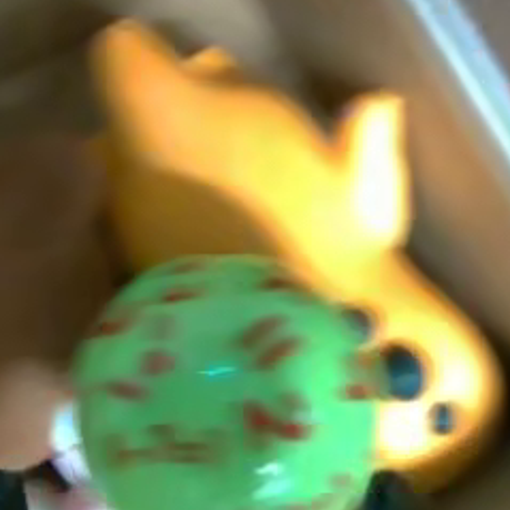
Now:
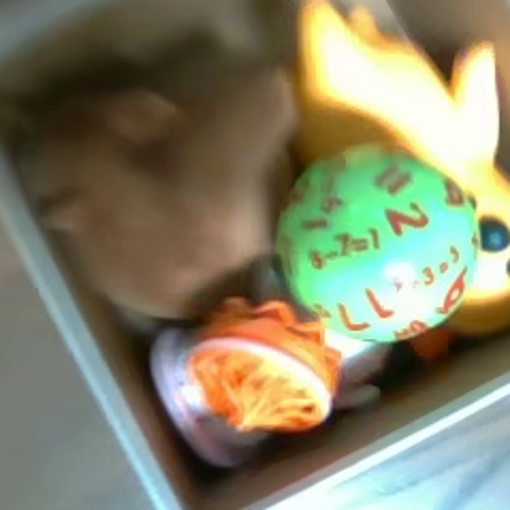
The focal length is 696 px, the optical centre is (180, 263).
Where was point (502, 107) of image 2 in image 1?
[413, 177]
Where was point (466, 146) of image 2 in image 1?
[356, 234]
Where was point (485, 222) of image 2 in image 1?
[392, 352]
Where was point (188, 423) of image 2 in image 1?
out of view
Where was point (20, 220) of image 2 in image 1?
out of view
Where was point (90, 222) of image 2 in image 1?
out of view
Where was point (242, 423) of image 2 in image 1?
out of view
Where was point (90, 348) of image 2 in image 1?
out of view
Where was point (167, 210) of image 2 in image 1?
out of view
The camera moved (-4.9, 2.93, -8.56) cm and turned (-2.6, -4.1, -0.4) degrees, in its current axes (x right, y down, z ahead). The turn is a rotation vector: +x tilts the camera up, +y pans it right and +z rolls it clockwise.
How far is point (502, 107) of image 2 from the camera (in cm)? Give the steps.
In image 1: (413, 177)
Lens distortion: small
Without the rotation = (413, 177) rotated by (2.6, 4.1, 0.4) degrees = (472, 144)
Parallax in y = 144 − 107 = 37 px
Pixels from centre = 144 − 263 = -119 px
Depth = (focal length × move down − pixels from centre × move ahead) ÷ parallax = (696 × 2.93 − (-119) × (-8.56)) ÷ 37 = (2039.28 − 1018.64) ÷ 37 = 1020.64 ÷ 37 = 27.6 cm
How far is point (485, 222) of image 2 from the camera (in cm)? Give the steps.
In image 1: (392, 352)
Lens distortion: small
Without the rotation = (392, 352) rotated by (2.6, 4.1, 0.4) degrees = (446, 324)
Parallax in y = 324 − 222 = 102 px
Pixels from centre = 324 − 263 = 61 px
Depth = (focal length × move down − pixels from centre × move ahead) ÷ parallax = (696 × 2.93 − 61 × (-8.56)) ÷ 102 = (2039.28 − (-522.16)) ÷ 102 = 2561.44 ÷ 102 = 25.1 cm
